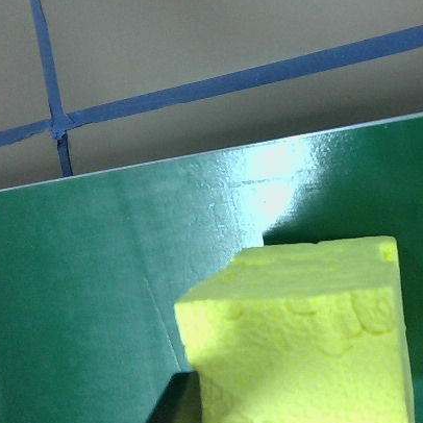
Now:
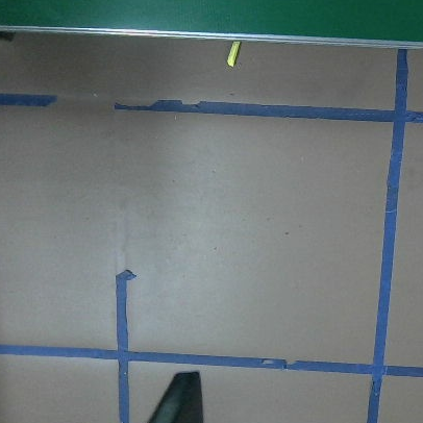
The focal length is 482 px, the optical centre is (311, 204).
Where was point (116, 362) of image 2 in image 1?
out of view
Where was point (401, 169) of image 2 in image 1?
out of view
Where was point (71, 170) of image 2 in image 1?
out of view
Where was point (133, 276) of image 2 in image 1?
out of view
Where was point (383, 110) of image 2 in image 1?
out of view
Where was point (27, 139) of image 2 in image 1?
out of view
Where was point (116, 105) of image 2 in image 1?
out of view
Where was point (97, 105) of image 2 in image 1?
out of view
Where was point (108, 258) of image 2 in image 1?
out of view
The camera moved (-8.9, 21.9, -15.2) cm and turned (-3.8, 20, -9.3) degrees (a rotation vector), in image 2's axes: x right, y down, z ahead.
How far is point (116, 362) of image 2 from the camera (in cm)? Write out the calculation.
In image 1: out of view, so can't triangulate
Depth by eye ~ 47.3 cm
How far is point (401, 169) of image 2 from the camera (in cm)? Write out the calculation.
In image 1: out of view, so can't triangulate
Depth by eye ~ 43.2 cm
